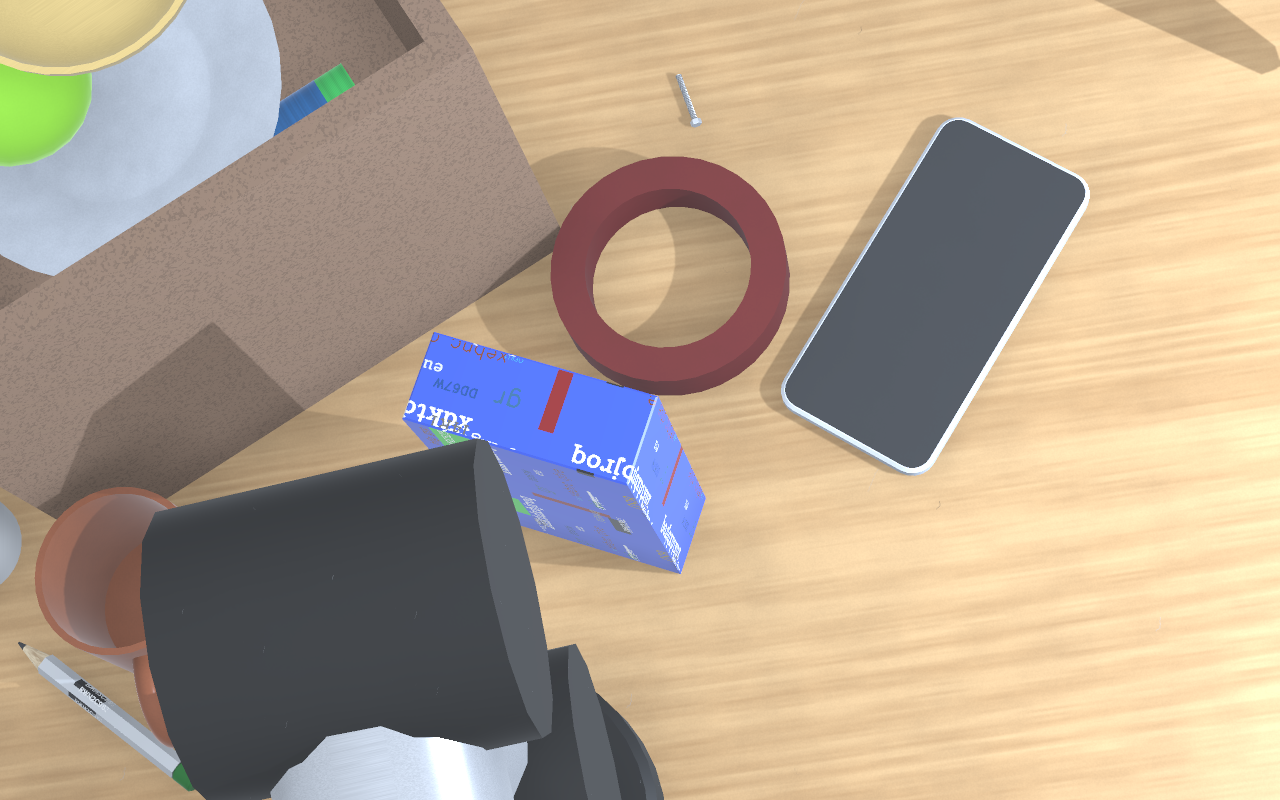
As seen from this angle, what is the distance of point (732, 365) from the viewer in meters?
1.033

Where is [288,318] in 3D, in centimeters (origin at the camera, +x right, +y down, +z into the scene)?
(-15.0, -3.5, 97.8)

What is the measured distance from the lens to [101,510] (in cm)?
100.4

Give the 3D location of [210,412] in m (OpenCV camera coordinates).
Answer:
(-0.190, 0.006, 1.016)

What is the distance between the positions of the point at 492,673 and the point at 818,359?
34.0 cm

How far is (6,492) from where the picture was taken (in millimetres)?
1082

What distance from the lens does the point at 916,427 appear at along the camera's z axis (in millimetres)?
1023

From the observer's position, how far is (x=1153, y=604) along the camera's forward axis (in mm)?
997

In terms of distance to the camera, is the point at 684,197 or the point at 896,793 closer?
the point at 896,793

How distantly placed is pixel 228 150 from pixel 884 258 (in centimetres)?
29.8

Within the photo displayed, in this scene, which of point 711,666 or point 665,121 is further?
point 665,121

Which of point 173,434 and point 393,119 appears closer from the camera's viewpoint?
point 393,119

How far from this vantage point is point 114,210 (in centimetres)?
102.7

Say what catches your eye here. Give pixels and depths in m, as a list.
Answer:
- box (565, 448): 0.871 m

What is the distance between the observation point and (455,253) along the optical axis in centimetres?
101.8

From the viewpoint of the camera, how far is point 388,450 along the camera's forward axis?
1.062 m

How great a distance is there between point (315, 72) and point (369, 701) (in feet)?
1.499

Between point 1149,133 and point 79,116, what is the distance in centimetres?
48.0
